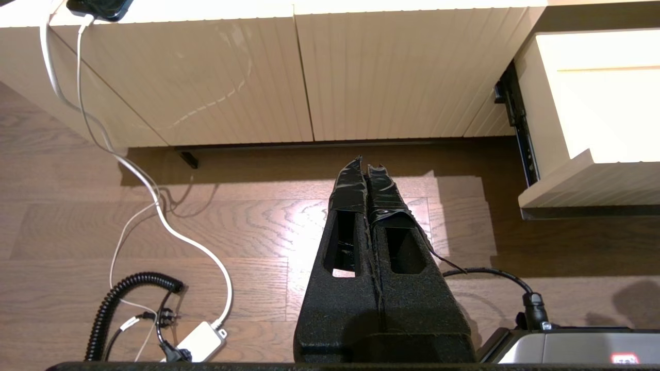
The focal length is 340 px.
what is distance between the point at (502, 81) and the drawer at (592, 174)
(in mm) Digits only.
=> 234
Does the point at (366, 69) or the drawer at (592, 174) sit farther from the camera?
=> point at (366, 69)
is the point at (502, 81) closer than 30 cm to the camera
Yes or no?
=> no
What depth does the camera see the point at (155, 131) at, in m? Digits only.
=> 0.666
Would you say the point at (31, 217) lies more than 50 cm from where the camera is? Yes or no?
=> yes
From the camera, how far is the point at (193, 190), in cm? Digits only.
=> 82.8
